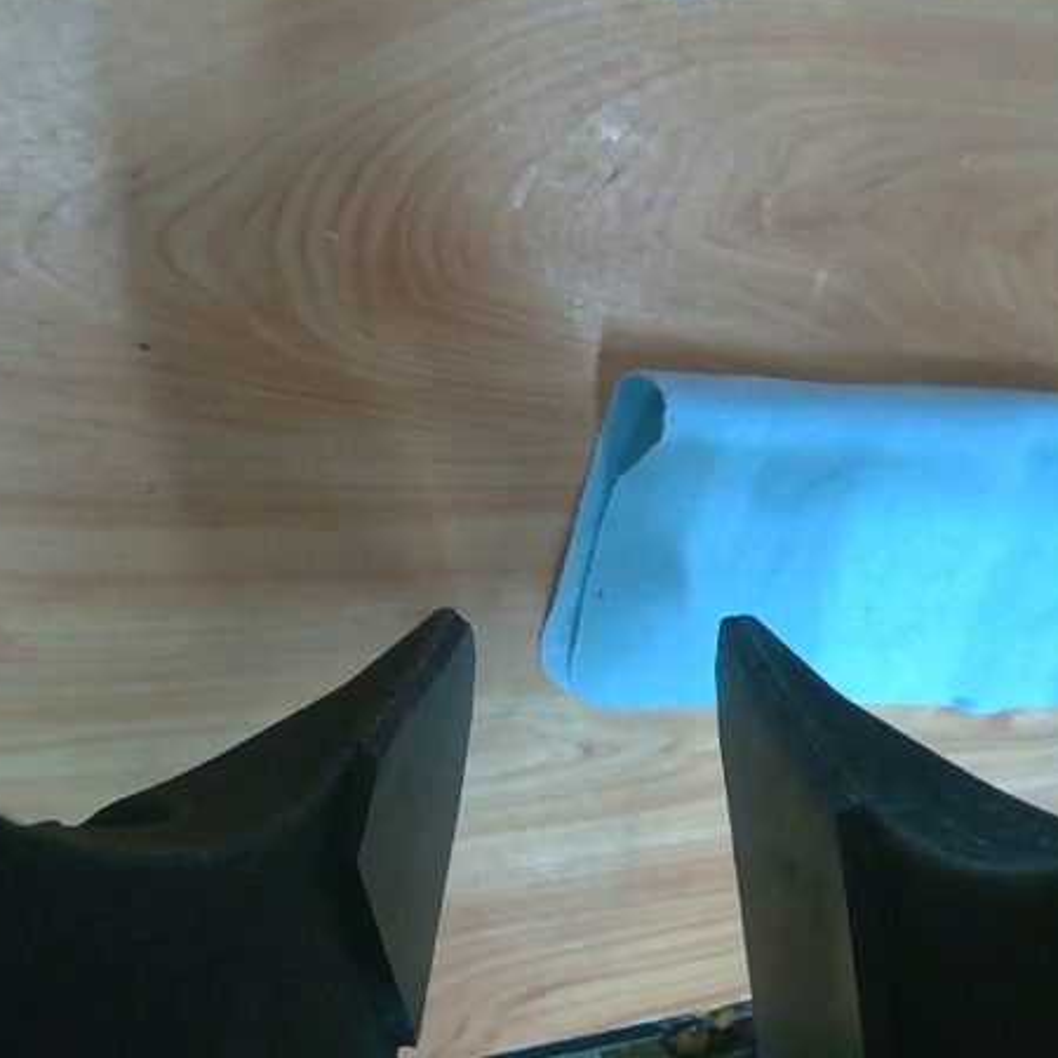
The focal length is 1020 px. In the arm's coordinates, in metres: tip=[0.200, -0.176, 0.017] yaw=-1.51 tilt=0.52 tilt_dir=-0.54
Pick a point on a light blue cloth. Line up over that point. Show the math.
Light blue cloth: at (974, 539)
Spot straight below the gripper: (579, 600)
Error right in the image ≈ 0.069 m
Error up in the image ≈ 0.002 m
Image right, in the arm's axes = (cos(yaw), sin(yaw)) = (cos(-1.51), sin(-1.51)) = (0.061, -0.998)
Image up, in the arm's axes = (-sin(yaw), cos(yaw)) = (0.998, 0.061)
Move = error right * image right + error up * image up = 0.069 * (0.061, -0.998) + 0.002 * (0.998, 0.061) = (0.006, -0.069) m
Goal = tip + move = (0.200, -0.176) + (0.006, -0.069) = (0.206, -0.245) m
Length of the move = sqrt(0.006^2 + (-0.069)^2) = 0.069 m
Already lined up (within 0.02 m)? 0.069 >= 0.02, so no
